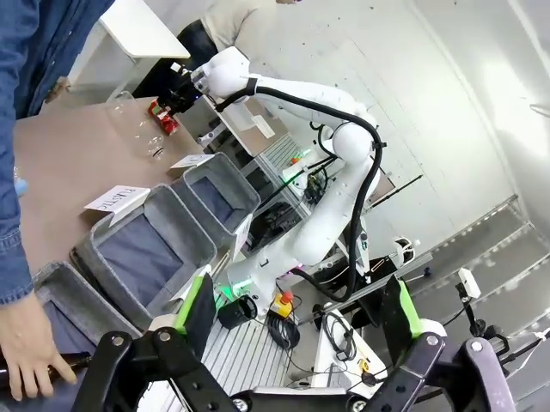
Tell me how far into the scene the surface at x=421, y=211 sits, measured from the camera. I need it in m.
approx. 3.61 m
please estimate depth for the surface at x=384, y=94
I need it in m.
approx. 3.24 m
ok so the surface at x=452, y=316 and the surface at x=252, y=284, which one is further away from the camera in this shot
the surface at x=452, y=316
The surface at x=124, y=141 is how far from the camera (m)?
approx. 0.82 m
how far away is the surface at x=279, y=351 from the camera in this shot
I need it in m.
approx. 1.07 m
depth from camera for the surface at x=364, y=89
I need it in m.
approx. 3.28 m
